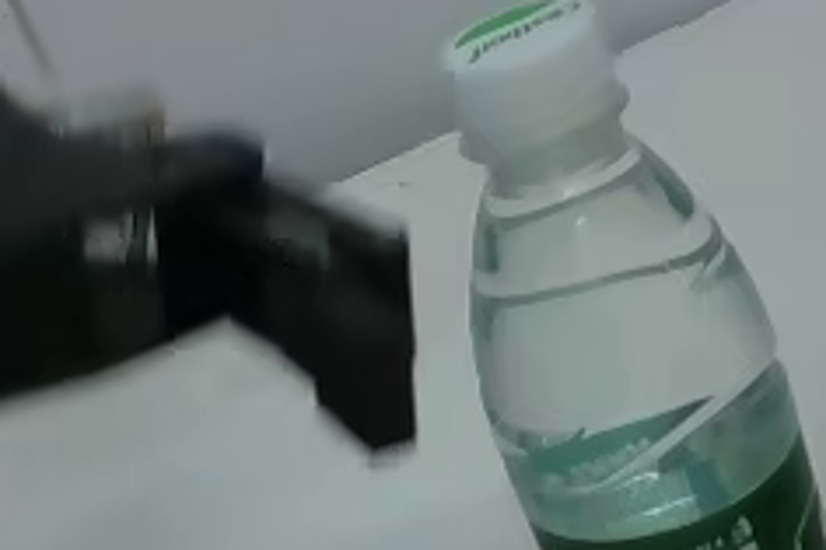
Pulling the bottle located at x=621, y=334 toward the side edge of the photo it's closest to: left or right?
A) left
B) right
B

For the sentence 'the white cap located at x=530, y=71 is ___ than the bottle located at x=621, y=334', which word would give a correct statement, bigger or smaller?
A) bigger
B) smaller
B

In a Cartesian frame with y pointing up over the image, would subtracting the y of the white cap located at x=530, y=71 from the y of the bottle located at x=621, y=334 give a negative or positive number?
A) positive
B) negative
B

